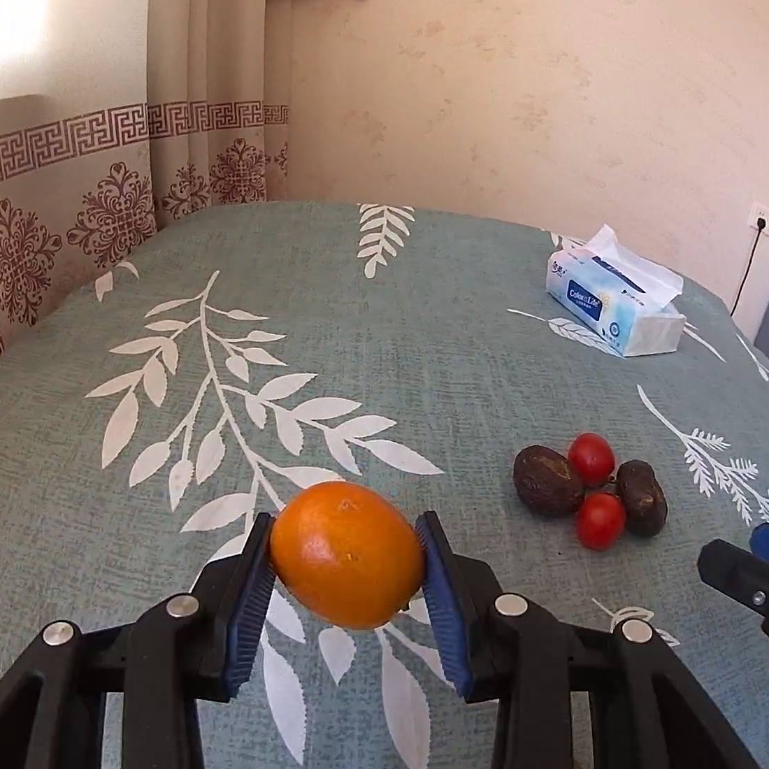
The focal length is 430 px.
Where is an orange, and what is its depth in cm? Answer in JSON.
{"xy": [345, 550], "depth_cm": 9.5}
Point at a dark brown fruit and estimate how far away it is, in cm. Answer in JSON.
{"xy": [547, 484], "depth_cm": 18.8}
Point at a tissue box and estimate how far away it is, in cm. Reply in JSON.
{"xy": [581, 282], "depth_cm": 34.0}
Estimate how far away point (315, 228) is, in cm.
45.0
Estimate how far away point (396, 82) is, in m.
0.83
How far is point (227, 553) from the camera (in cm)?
17.5
